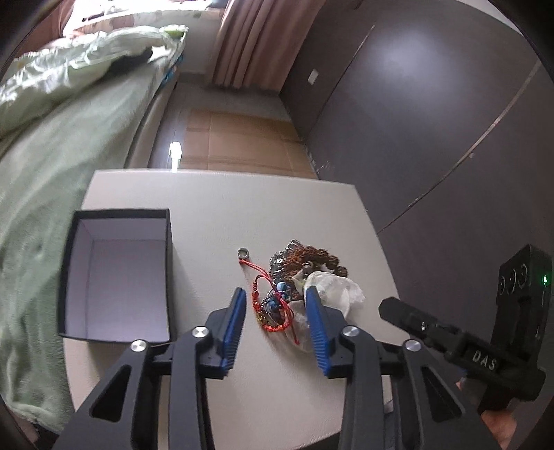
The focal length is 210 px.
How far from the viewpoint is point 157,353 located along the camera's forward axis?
0.219ft

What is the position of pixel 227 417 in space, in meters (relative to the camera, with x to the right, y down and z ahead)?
(-0.047, 0.170, 0.143)

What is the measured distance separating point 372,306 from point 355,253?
82 millimetres

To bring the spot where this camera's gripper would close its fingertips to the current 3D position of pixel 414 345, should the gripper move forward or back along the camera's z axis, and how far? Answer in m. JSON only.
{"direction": "back", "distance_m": 0.067}

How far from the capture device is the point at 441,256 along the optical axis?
49.0cm

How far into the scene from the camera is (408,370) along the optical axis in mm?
52

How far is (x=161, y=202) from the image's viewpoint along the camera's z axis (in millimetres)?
232

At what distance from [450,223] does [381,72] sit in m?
0.658

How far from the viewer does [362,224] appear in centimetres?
33.5

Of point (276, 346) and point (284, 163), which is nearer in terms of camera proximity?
point (276, 346)

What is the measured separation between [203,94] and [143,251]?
4.820 ft

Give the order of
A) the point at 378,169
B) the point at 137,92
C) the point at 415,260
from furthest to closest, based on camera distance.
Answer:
the point at 378,169, the point at 415,260, the point at 137,92

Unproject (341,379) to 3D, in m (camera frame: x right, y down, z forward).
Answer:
(0.074, 0.164, 0.197)

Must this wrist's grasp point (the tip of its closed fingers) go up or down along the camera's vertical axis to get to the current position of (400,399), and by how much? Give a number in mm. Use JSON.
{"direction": "down", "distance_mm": 22}

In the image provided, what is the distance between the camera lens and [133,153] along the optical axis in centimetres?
45.3

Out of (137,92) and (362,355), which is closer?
(362,355)

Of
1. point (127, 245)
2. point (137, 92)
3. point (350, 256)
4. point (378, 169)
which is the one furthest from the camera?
point (378, 169)

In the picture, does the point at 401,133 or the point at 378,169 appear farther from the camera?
the point at 378,169

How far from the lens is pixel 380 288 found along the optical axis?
0.281 meters

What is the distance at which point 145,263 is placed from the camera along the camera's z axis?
19.0 centimetres

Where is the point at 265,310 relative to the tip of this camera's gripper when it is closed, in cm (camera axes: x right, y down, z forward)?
(-1.2, 4.1, 8.2)

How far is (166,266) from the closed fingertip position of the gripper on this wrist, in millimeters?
89

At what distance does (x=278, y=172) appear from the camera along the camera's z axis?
100.2 cm

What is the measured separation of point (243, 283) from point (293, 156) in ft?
3.364

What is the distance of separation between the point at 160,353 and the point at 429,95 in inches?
33.20

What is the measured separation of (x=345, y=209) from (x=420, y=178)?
0.428 m

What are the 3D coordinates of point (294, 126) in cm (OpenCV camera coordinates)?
(11.6, -74.5, 129.1)
